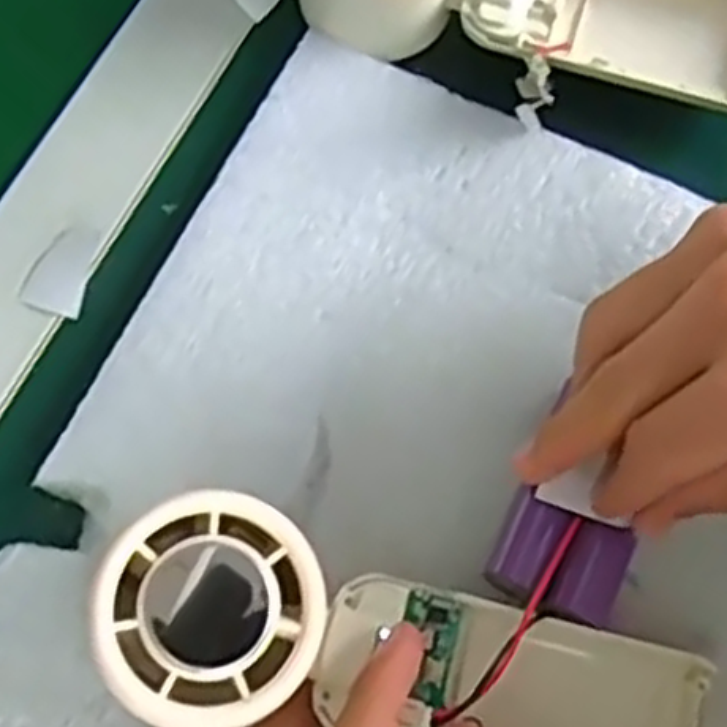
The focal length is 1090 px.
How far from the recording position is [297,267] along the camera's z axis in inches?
13.63

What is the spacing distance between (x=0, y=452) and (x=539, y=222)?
0.605 feet

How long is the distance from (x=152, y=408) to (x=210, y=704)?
0.10 metres

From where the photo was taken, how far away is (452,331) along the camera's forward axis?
342 mm

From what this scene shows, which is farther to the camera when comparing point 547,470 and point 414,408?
point 414,408

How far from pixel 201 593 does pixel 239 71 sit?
195 mm

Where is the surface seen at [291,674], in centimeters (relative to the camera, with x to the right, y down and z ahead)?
(-1.7, 7.4, 26.3)

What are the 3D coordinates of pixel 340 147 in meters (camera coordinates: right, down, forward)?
(-0.008, -0.072, 0.359)

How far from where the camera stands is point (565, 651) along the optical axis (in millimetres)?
303

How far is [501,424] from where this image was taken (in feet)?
1.09

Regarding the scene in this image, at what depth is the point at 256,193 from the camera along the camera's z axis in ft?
1.16

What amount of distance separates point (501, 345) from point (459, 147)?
6.9 centimetres

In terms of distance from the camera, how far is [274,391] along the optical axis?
13.15 inches

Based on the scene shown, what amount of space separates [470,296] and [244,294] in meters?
0.07

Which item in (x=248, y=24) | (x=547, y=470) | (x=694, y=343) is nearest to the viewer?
(x=694, y=343)

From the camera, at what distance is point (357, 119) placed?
0.36 meters

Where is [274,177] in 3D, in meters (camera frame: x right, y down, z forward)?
(-0.029, -0.061, 0.356)

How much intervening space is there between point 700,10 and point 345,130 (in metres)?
0.13

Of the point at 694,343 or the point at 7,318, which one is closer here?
the point at 694,343

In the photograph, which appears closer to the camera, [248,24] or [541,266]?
[541,266]

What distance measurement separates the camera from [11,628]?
1.022 feet

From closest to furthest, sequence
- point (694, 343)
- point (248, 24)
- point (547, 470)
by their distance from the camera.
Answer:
point (694, 343), point (547, 470), point (248, 24)

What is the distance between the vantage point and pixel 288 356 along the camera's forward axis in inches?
13.26
